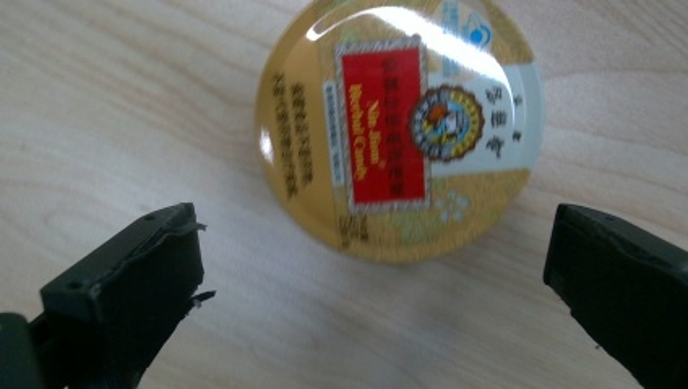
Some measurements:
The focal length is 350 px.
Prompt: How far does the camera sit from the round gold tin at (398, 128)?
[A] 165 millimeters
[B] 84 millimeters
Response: [B] 84 millimeters

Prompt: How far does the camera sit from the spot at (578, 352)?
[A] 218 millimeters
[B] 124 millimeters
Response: [B] 124 millimeters

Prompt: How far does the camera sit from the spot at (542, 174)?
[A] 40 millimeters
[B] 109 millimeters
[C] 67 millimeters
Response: [B] 109 millimeters

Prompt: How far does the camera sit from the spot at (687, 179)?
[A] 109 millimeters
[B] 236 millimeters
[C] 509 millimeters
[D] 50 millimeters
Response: [A] 109 millimeters

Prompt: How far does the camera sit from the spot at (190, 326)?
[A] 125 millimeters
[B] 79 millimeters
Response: [A] 125 millimeters

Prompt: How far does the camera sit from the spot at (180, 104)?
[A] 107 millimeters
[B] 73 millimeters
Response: [A] 107 millimeters

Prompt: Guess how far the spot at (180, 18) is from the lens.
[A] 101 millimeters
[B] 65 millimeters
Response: [A] 101 millimeters

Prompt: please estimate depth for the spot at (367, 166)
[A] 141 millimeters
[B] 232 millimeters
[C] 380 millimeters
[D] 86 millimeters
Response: [D] 86 millimeters

